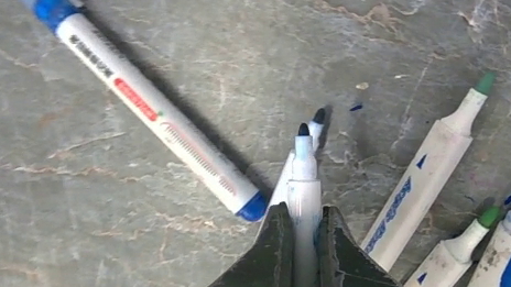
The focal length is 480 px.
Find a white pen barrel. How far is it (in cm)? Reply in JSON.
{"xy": [153, 108], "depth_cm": 15.9}
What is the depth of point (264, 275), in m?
0.090
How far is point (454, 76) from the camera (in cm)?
14.7
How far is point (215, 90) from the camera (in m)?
0.164
